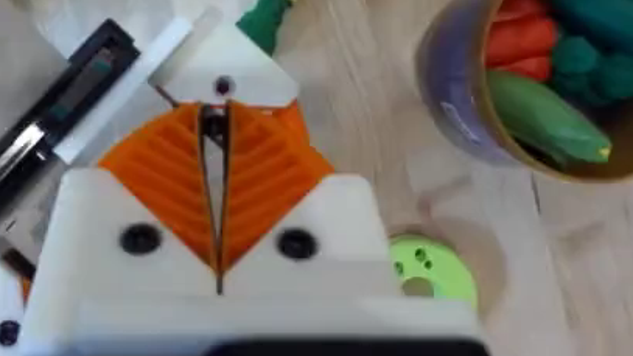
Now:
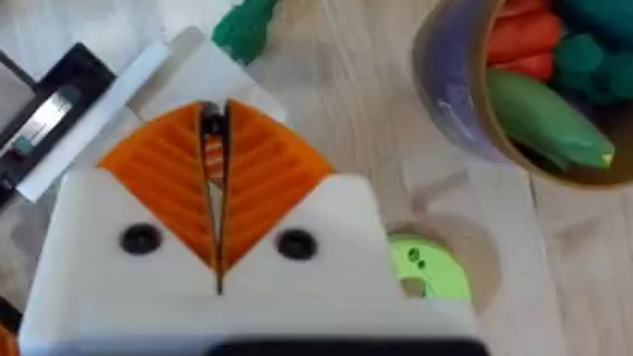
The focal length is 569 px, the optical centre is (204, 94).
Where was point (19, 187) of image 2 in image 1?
[56, 150]
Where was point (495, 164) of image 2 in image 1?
[498, 168]
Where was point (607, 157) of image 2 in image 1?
[604, 152]
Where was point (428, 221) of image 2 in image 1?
[433, 223]
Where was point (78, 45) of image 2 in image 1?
[108, 21]
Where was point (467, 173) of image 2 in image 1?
[471, 177]
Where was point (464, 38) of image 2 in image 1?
[464, 38]
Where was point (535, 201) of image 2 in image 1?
[539, 206]
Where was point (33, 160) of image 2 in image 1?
[67, 126]
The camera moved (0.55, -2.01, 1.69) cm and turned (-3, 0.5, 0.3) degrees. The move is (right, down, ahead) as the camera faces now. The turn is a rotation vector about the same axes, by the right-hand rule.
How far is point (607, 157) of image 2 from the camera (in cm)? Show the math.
Match in image 1: (604, 152)
Lens distortion: small
Without the rotation = (604, 152) rotated by (3, -0.5, -0.3) degrees = (595, 120)
Shift in y = 120 - 157 = -37 px
Pixels from centre = 120 - 94 = 26 px
Depth = (focal length · move down - pixels from centre · move ahead) / shift = (569 · (-2.01) - 26 · 1.69) / (-37) = (-1143.69 - 43.94) / (-37) = -1187.63 / (-37) = 32.1 cm
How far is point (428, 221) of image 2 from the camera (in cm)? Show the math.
Match in image 1: (433, 223)
Lens distortion: small
Without the rotation = (433, 223) rotated by (3, -0.5, -0.3) degrees = (426, 190)
Shift in y = 190 - 221 = -31 px
Pixels from centre = 190 - 94 = 96 px
Depth = (focal length · move down - pixels from centre · move ahead) / shift = (569 · (-2.01) - 96 · 1.69) / (-31) = (-1143.69 - 162.24) / (-31) = -1305.93 / (-31) = 42.1 cm
